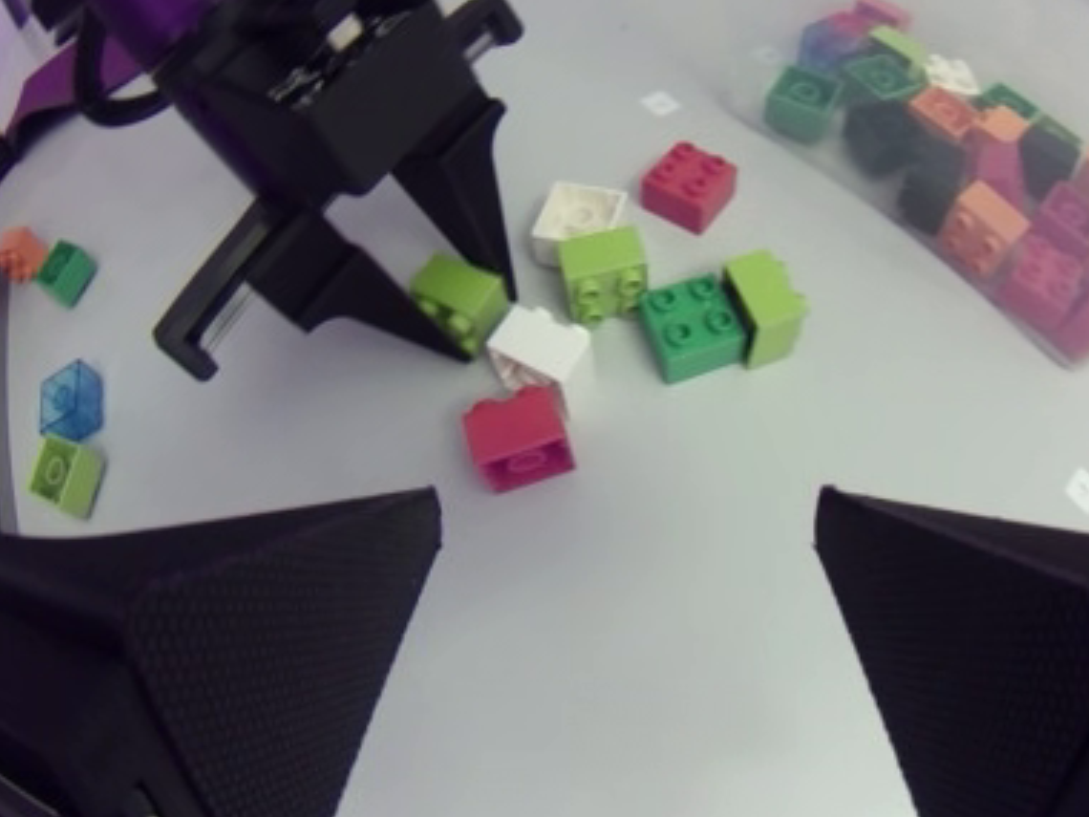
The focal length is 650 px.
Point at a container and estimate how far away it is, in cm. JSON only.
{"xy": [1021, 50], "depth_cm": 17.2}
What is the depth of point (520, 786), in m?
0.172
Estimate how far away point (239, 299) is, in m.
0.168
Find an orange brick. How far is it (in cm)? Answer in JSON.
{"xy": [984, 227], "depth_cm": 24.0}
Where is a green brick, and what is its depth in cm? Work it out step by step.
Position in the image: (600, 256)
Endpoints: (596, 233), (614, 314)
Apparent size = √((614 - 596)² + (314 - 233)²) = 83 px
Physical size ≈ 3.3 cm
Depth = focal length · physical size / apparent size = 650 · 3.3 / 83 = 25.8 cm
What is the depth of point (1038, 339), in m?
0.249
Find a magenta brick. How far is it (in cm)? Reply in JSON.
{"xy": [1041, 288], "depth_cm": 23.2}
